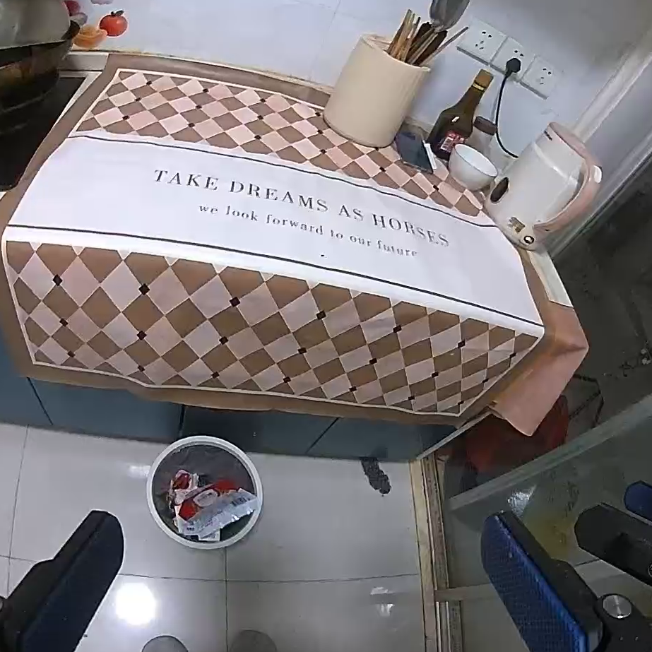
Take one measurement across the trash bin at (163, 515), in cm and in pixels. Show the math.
Actual size ≈ 25.8 cm
Opposite edges: (201, 435), (208, 549)
Size in pixels = √((208 - 201)² + (549 - 435)²) = 114 px
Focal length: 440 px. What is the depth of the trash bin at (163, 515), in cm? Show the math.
Depth = focal length · actual size / size in pixels = 440 · 25.8 / 114 = 99.6 cm
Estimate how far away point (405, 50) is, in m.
0.605
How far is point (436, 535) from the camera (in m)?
1.293
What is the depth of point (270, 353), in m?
0.675
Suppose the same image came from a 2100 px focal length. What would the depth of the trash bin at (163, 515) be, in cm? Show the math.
Depth = focal length · actual size / size in pixels = 2100 · 25.8 / 114 = 475.3 cm
